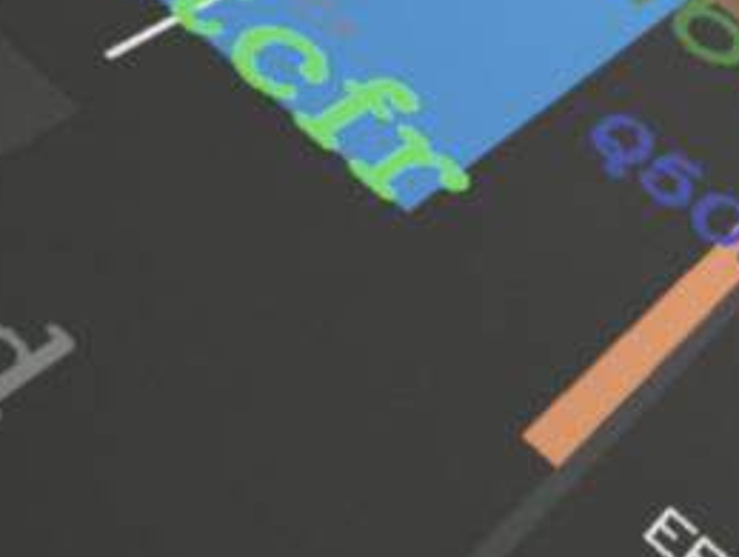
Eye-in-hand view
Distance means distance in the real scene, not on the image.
Question: Between pixel (418, 169) and pixel (457, 504), how far is it?
Answer: approx. 0.073m

Question: Give an estimate of the distance between pixel (218, 209) and pixel (552, 327).
Answer: approx. 0.065m

Question: whats closer to the camera pixel (686, 327) or pixel (457, 504)
Answer: pixel (457, 504)

Question: camera to pixel (112, 255) distance pls
Answer: approx. 0.237m

Question: I'd like the distance from the camera to pixel (418, 169).
Answer: approx. 0.274m

Question: camera to pixel (218, 209) distance pls
Answer: approx. 0.251m

